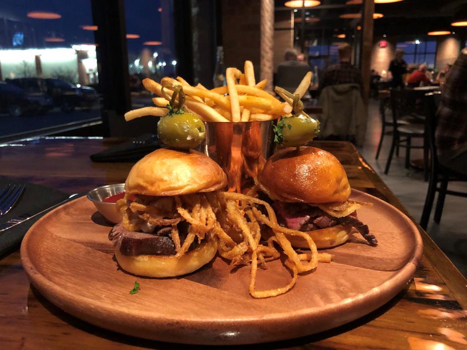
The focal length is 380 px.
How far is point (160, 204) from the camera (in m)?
0.26
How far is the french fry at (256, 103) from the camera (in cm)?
35.3
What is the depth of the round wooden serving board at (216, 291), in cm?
23.0
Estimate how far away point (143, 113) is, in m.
0.34
